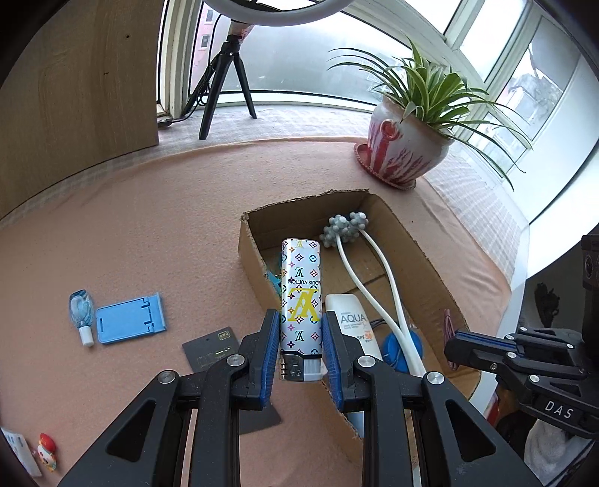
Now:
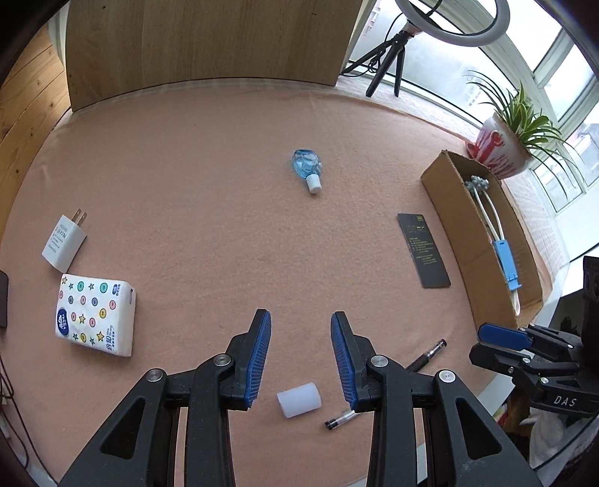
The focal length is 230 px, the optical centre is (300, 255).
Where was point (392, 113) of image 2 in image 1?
[232, 151]
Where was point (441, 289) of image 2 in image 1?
[264, 430]
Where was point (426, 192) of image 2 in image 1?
[246, 278]
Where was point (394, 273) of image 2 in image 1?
hidden
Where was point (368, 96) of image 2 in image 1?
[201, 140]
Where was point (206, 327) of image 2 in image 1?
out of view
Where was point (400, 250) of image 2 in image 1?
hidden
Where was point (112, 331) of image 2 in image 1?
out of view
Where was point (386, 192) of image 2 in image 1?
[172, 311]
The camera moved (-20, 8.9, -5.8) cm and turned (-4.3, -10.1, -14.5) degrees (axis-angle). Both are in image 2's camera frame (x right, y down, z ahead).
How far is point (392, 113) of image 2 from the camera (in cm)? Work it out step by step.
In image 1: (232, 151)
Lens distortion: too large to triangulate
Depth by eye: about 38.6 cm
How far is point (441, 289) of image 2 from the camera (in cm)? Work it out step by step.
In image 1: (264, 430)
Lens distortion: too large to triangulate
Depth by eye: about 22.9 cm
